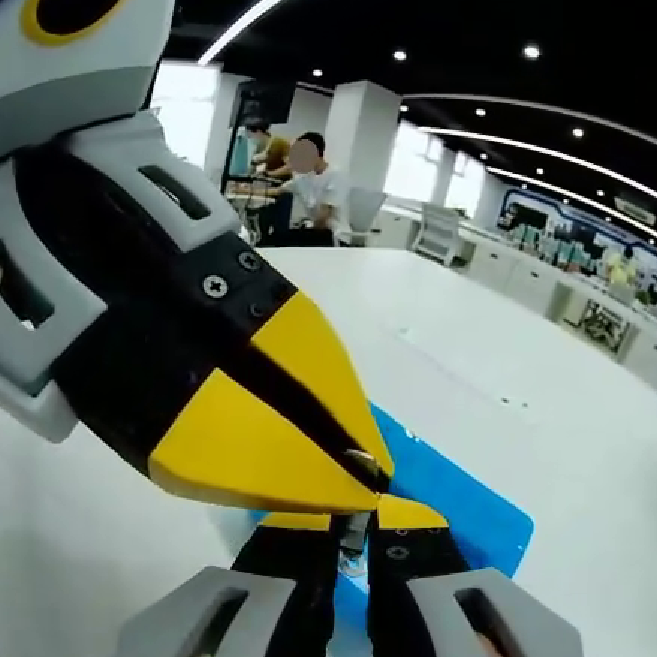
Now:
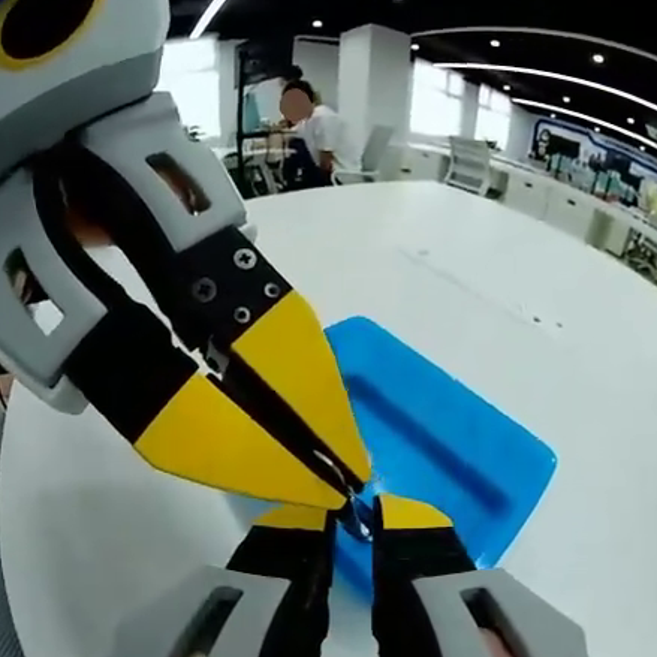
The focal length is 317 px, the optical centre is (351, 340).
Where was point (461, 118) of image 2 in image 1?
[435, 184]
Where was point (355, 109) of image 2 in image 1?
[338, 165]
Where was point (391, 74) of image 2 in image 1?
[377, 133]
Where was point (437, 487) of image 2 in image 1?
hidden
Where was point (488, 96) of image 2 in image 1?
[464, 163]
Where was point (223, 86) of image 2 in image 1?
[218, 121]
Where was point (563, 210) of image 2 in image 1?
[526, 283]
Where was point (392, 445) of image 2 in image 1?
hidden
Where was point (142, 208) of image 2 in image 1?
on the gripper
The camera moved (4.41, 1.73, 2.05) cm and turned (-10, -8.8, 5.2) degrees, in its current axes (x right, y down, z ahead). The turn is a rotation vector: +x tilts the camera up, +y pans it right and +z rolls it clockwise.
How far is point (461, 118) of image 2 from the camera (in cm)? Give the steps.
In image 1: (435, 184)
Lens distortion: too large to triangulate
Estimated depth: about 414.4 cm
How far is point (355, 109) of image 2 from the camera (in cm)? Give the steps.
In image 1: (338, 165)
Lens distortion: too large to triangulate
Estimated depth: about 296.8 cm
